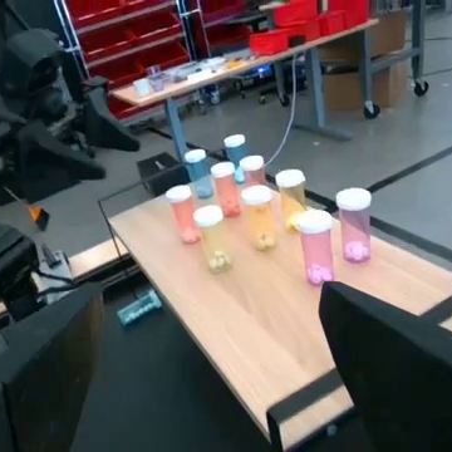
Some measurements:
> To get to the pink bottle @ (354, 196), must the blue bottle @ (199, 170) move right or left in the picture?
Right.
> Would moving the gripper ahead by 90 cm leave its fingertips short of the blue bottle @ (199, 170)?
No.
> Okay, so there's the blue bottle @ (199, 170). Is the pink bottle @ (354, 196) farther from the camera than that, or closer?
Closer.
